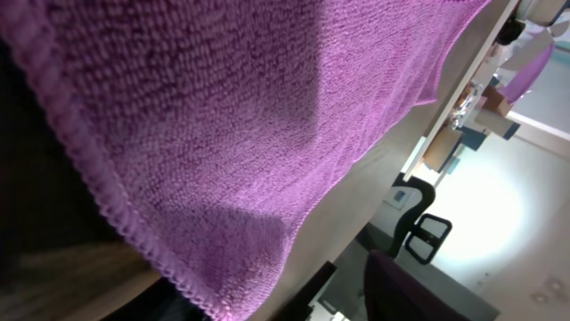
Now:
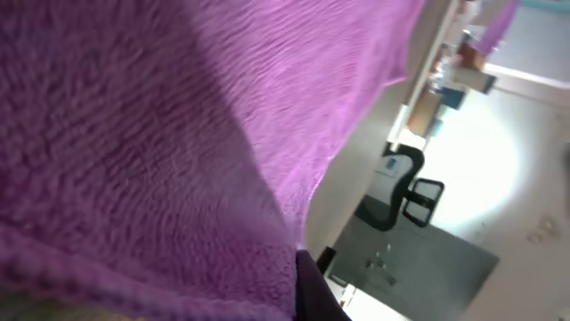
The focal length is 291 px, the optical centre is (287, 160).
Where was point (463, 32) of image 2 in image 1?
[491, 75]
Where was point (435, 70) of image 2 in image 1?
[458, 107]
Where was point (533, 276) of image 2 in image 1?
out of view
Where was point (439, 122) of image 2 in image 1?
[456, 160]
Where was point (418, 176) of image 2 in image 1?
[425, 211]
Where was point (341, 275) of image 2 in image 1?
[332, 301]
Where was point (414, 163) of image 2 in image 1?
[424, 198]
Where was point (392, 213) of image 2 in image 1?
[394, 245]
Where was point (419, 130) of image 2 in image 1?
[434, 164]
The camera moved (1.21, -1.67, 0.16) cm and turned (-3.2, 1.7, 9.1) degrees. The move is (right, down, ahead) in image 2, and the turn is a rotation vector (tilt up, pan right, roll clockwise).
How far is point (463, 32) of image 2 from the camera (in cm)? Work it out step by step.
Same point in image 1: (491, 75)
Lens distortion: small
Corrected for the turn = (491, 75) rotated by (3.2, -1.7, -9.1) degrees = (465, 28)
Disparity in y = 28 − 32 = -4 px, too small to triangulate
Depth ≈ 96.9 cm
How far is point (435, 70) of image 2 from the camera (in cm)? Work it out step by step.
Same point in image 1: (458, 107)
Lens distortion: small
Corrected for the turn = (458, 107) rotated by (3.2, -1.7, -9.1) degrees = (437, 65)
Disparity in y = 65 − 70 = -5 px, too small to triangulate
Depth ≈ 95.2 cm
